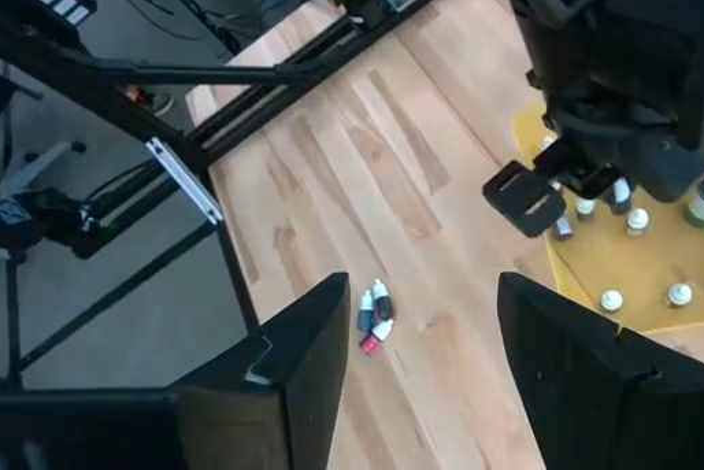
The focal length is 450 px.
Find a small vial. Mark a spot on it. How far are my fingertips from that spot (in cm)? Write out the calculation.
Where the fingertips would meet: pixel (433, 295), depth ≈ 10.9 cm
Small vial: pixel (370, 344), depth ≈ 50.8 cm
Forward = object depth - fingertip depth = 50.8 - 10.9 = 39.9 cm
Right of the fingertips ≈ -3.3 cm
Down from the fingertips ≈ 12.3 cm
Distance = √(forward² + right² + down²) = √(39.9² + (-3.3)² + 12.3²) = 41.9 cm
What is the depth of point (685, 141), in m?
0.194
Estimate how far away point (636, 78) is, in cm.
19.5
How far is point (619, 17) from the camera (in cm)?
19.1
